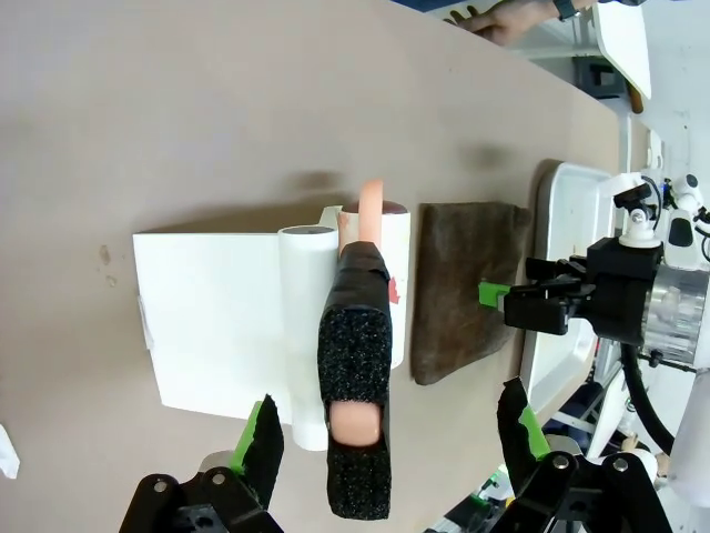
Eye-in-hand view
<question>Find the depth of the spot at column 551, row 90. No need to be exact. Use a full sentence.</question>
<answer>The camera sees the spot at column 551, row 90 at a depth of 45 centimeters.</answer>
<question>How far from the camera would you say the spot at column 130, row 385 is? No need to be exact. Use a full sentence.</question>
<answer>From the viewpoint of this photo, the spot at column 130, row 385 is 20 centimeters away.</answer>
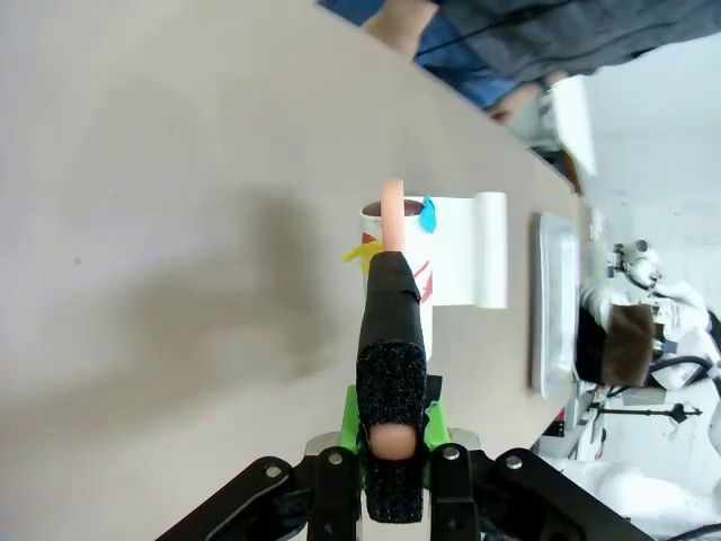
<question>Find the depth of the spot at column 372, row 64. No need to be exact. Use a full sentence.</question>
<answer>The camera sees the spot at column 372, row 64 at a depth of 36 centimeters.</answer>
<question>How far from the camera would you say the spot at column 79, row 436 is? No need to be exact. Use a full sentence.</question>
<answer>From the viewpoint of this photo, the spot at column 79, row 436 is 18 centimeters away.</answer>
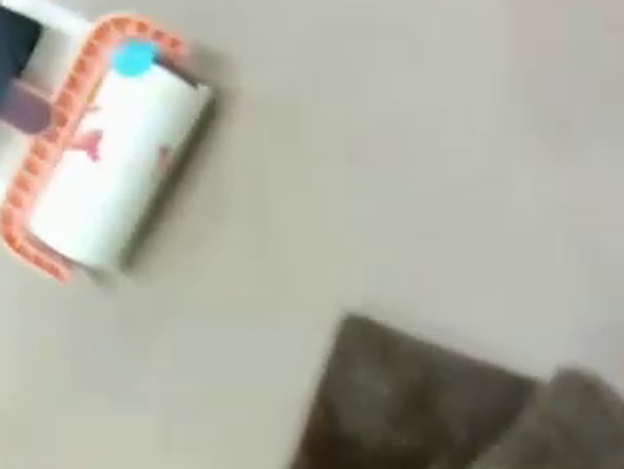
<question>Find the depth of the spot at column 9, row 399. No need to be exact. Use a full sentence.</question>
<answer>The camera sees the spot at column 9, row 399 at a depth of 40 centimeters.</answer>
<question>How far from the camera would you say the spot at column 156, row 355 is? No need to be exact. Use a full sentence.</question>
<answer>From the viewpoint of this photo, the spot at column 156, row 355 is 36 centimeters away.</answer>
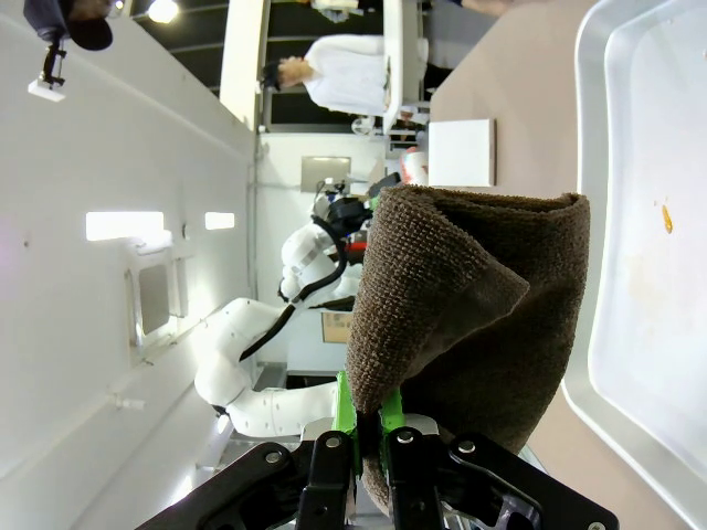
<question>Find the depth of the spot at column 341, row 316. No need to be exact. Use a full sentence.</question>
<answer>The camera sees the spot at column 341, row 316 at a depth of 319 centimeters.</answer>
<question>How far from the camera would you say the spot at column 38, row 467 is? No need to be exact. Use a full sentence.</question>
<answer>From the viewpoint of this photo, the spot at column 38, row 467 is 136 centimeters away.</answer>
